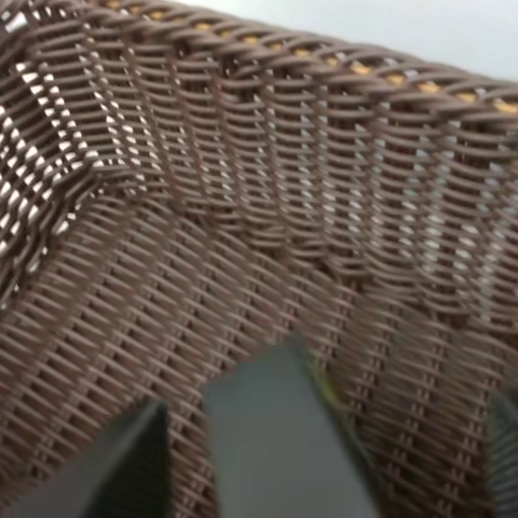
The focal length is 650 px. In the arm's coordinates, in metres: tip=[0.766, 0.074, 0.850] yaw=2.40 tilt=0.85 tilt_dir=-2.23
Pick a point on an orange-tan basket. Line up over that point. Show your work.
Orange-tan basket: at (195, 183)
Where the gripper would land: (351, 506)
Offset right in the image ~ -0.064 m
Offset up in the image ~ 0.133 m
Image right, in the arm's axes = (cos(yaw), sin(yaw)) = (cos(2.40), sin(2.40)) = (-0.737, 0.675)
Image up, in the arm's axes = (-sin(yaw), cos(yaw)) = (-0.675, -0.737)
Move = offset right * image right + offset up * image up = -0.064 * (-0.737, 0.675) + 0.133 * (-0.675, -0.737) = (-0.043, -0.141) m
Target = tip + move = (0.766, 0.074) + (-0.043, -0.141) = (0.723, -0.067) m
Length of the move = sqrt((-0.043)**2 + (-0.141)**2) = 0.147 m
Already lined up (within 0.02 m)? 0.147 >= 0.02, so no
